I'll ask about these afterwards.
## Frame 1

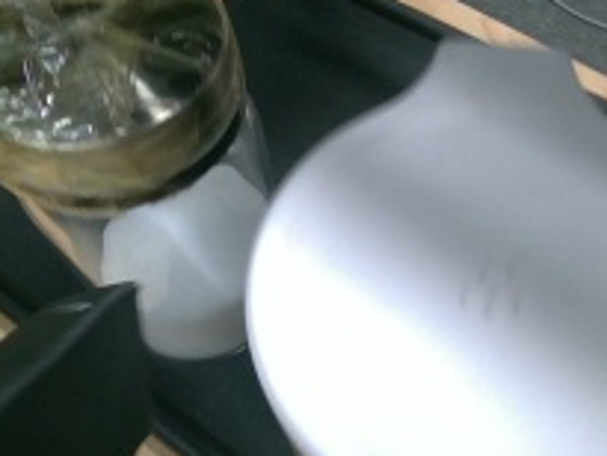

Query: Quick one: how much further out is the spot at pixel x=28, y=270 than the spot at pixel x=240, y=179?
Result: 8.1cm.
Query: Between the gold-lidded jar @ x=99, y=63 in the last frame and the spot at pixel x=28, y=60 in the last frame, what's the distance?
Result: 1.3cm.
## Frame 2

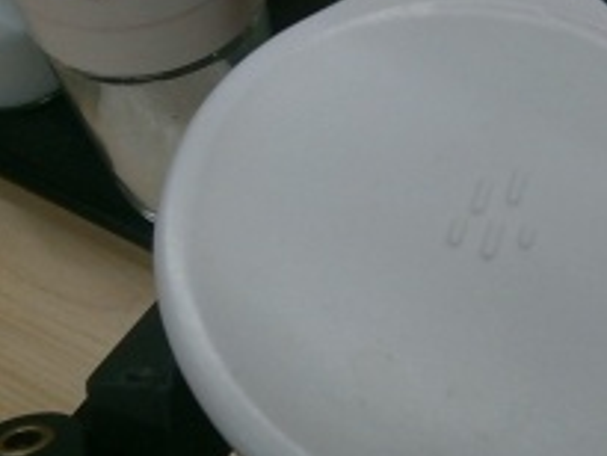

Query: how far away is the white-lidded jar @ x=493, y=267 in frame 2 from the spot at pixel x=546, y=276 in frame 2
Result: 0.6cm.
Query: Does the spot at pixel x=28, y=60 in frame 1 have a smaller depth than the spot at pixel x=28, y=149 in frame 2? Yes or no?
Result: Yes.
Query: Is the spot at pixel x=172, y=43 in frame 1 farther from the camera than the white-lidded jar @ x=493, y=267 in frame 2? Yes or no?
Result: Yes.
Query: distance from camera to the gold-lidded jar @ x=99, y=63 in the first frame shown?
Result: 12.5cm.
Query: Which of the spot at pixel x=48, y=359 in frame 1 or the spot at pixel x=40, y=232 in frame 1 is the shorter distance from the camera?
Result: The spot at pixel x=48, y=359 in frame 1.
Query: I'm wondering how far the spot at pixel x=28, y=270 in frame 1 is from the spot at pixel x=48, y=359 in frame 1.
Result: 17.6cm.
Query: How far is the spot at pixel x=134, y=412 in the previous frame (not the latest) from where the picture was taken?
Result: 8.6cm.
